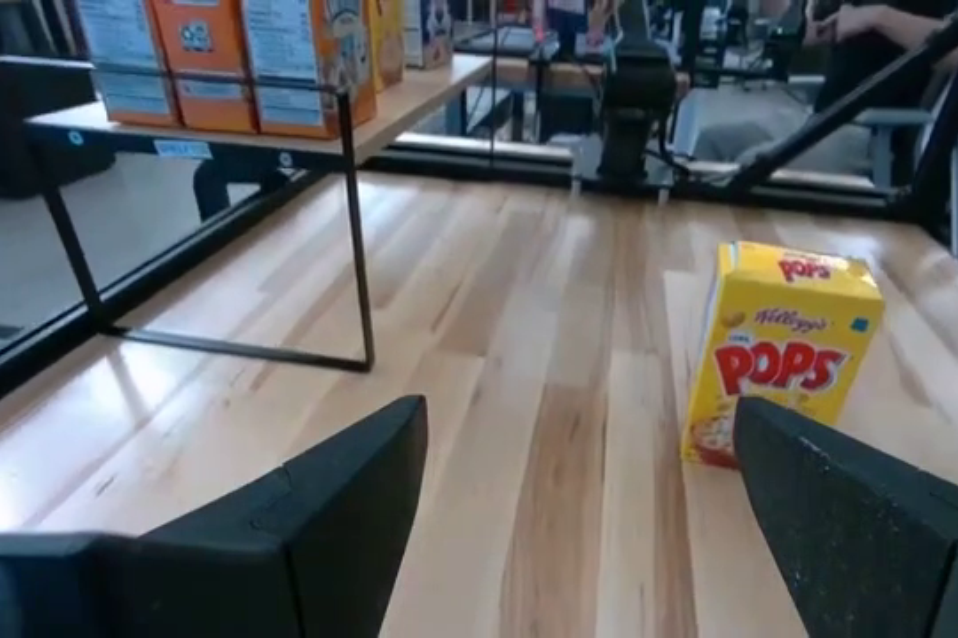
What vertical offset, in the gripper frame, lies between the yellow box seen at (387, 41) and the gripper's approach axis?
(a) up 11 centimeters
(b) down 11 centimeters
a

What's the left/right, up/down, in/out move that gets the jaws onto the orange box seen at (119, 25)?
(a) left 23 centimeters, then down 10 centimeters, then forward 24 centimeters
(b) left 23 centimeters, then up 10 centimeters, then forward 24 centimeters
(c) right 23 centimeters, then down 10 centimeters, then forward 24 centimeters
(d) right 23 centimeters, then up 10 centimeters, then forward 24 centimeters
b

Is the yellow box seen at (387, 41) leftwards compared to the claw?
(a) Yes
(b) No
a

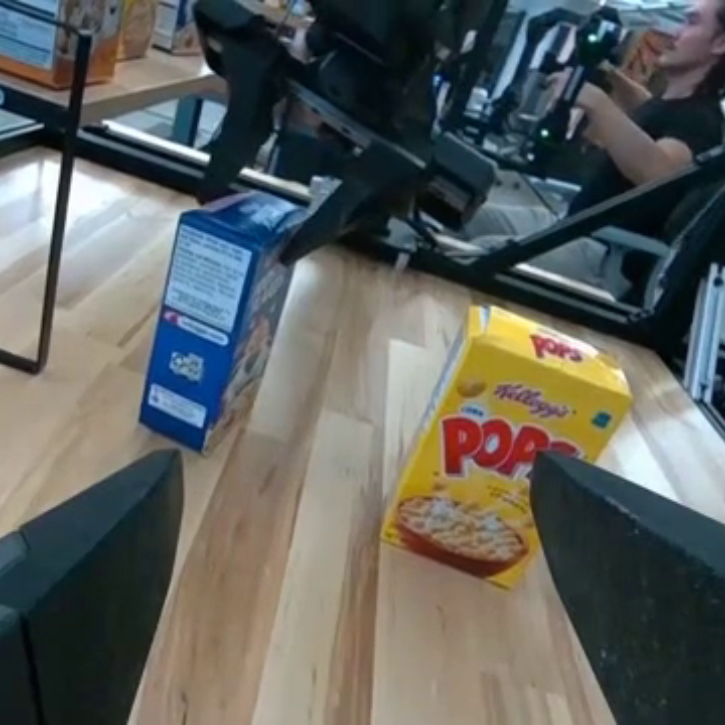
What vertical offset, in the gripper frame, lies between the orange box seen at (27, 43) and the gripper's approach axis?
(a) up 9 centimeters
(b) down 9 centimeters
a

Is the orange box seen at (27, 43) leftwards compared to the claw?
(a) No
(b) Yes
b

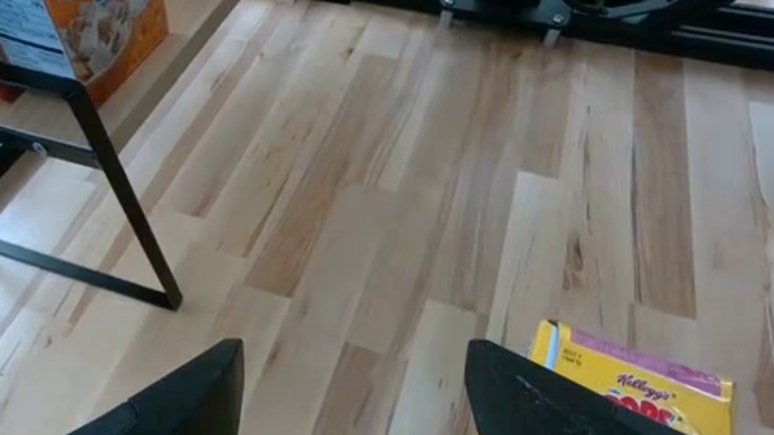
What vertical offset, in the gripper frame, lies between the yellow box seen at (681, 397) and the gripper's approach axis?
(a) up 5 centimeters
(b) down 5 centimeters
b

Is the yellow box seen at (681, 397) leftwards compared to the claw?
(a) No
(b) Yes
a

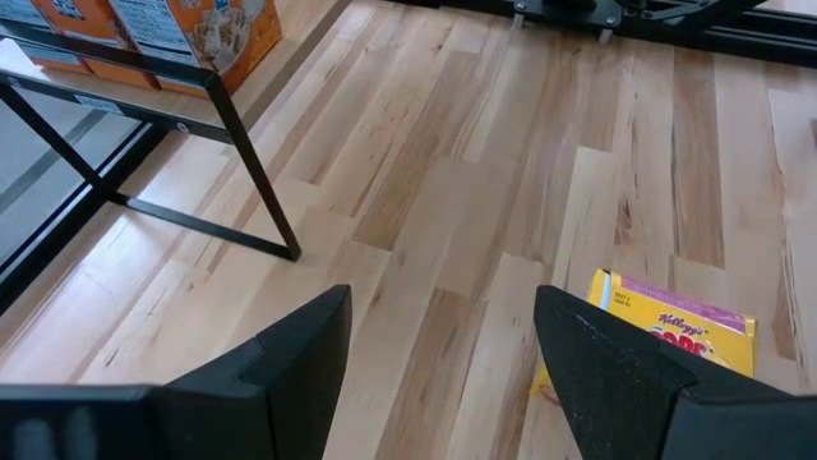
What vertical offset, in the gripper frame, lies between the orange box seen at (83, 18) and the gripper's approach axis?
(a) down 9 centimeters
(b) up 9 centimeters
b

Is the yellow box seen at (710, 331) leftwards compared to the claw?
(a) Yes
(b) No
b

